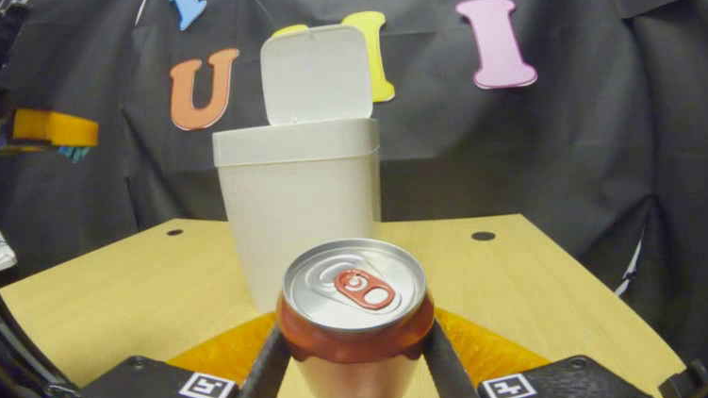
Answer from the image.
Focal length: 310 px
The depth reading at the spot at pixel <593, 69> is 21 inches.
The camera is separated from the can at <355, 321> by 4 inches.
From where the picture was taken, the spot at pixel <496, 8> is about 22 inches away.
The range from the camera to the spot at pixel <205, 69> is 34 inches.
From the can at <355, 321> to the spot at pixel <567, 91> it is 32 inches.
